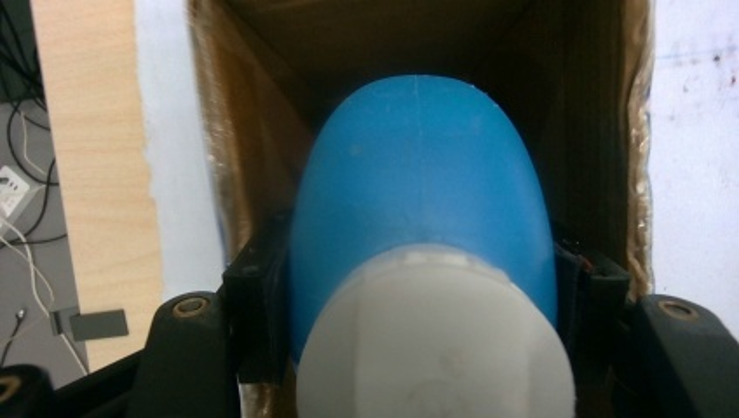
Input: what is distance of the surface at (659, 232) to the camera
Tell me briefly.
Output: Close to 9.5 inches.
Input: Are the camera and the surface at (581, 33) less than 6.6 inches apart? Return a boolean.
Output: True
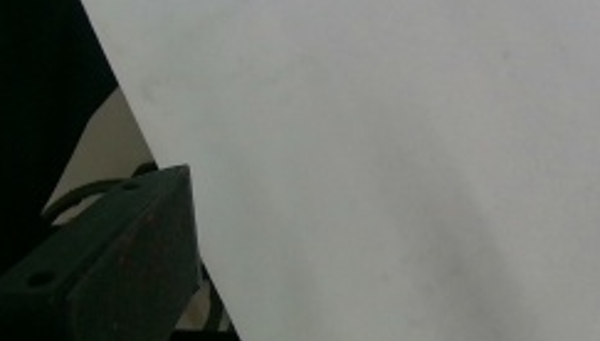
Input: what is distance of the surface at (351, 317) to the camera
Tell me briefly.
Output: Close to 8.0 inches.
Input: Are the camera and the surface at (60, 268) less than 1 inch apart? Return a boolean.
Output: False
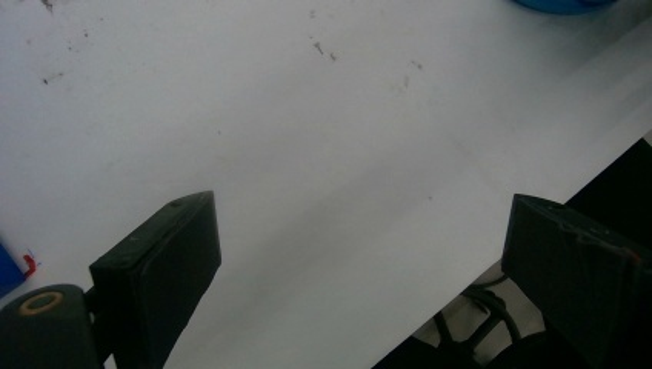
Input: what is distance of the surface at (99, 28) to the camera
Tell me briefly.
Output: Close to 6.9 inches.
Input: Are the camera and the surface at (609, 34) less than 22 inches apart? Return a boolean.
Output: True
